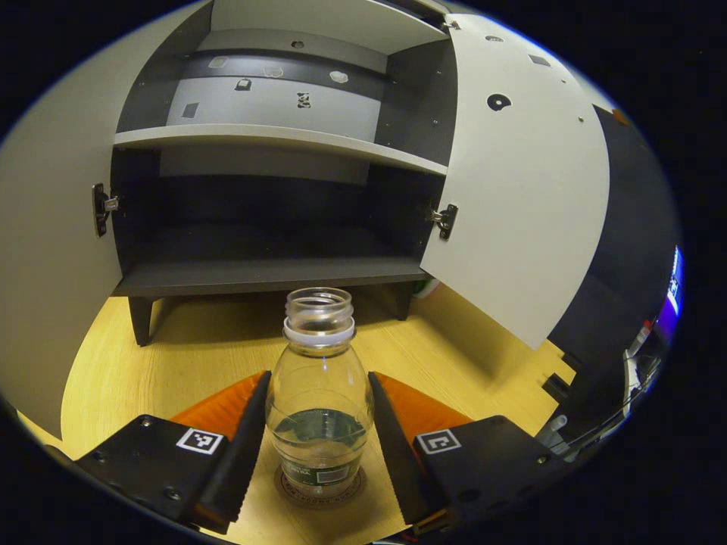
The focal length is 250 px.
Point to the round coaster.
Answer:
[323,501]

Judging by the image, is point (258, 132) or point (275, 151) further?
point (275, 151)

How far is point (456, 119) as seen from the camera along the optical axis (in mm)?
306

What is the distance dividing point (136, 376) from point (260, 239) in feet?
1.001

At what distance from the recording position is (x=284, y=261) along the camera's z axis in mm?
311

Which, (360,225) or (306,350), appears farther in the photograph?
(360,225)

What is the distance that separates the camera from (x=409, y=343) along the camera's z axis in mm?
393

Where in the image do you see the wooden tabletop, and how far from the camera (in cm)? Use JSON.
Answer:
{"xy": [193, 363], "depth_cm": 23.4}

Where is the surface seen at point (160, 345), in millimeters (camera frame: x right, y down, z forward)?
(-276, 118, 235)

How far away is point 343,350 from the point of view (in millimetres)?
122

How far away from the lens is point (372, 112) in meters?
0.477

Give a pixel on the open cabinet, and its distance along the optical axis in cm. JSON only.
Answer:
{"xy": [268, 197], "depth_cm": 44.7}

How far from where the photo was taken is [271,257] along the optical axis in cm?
31.2

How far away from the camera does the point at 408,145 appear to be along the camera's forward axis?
428 millimetres

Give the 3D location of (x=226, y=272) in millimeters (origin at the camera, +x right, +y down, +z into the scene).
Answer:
(-160, -1, 252)

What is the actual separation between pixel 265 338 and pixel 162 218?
1.131 ft

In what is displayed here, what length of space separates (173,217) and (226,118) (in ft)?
0.855

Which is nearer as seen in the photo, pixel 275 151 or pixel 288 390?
pixel 288 390

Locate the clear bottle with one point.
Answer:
[319, 393]

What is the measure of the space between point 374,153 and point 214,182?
12.74 inches

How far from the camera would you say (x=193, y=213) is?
37.8 centimetres
